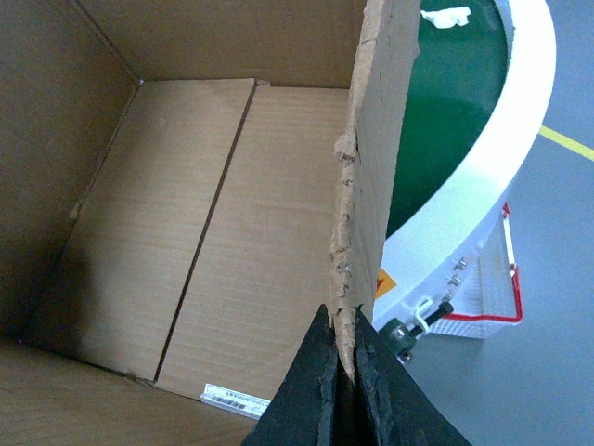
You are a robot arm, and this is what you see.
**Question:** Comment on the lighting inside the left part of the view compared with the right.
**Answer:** The left side is in shadow and dimmer, while the right side is more brightly lit.

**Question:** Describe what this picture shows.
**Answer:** A dark gripper is at the edge of an open, empty cardboard box, with a curved white-rimmed green surface and a grey floor beyond it.

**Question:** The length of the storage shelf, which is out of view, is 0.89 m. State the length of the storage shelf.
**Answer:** The storage shelf is 0.89 m long.

**Question:** Is the white barcode label at pixel (233, 400) more remote from the camera than point (77, 73)? (yes/no)
**Answer:** No.

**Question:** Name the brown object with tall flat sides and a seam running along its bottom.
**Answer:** It is an open cardboard box.

